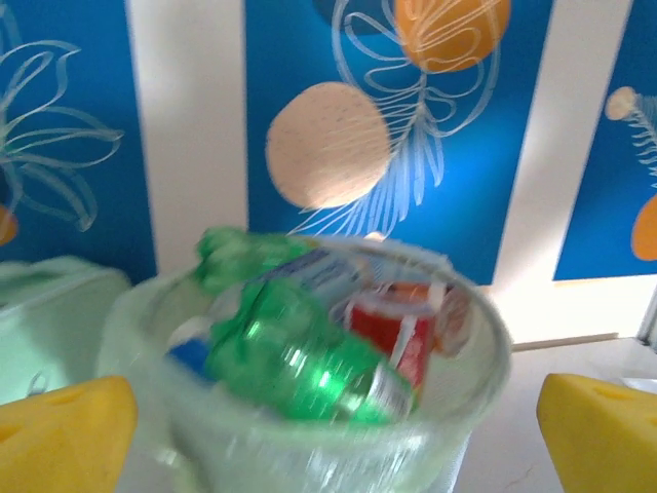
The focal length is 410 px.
Verify: TCP axis passes within 3 cm of the green bottle at (281, 356). Write 1 for yes and 0 for no. 0
What's the depth of the green bottle at (281, 356) in this frame? A rough figure will do. Answer in a sentence. The camera sees the green bottle at (281, 356) at a depth of 19 cm.
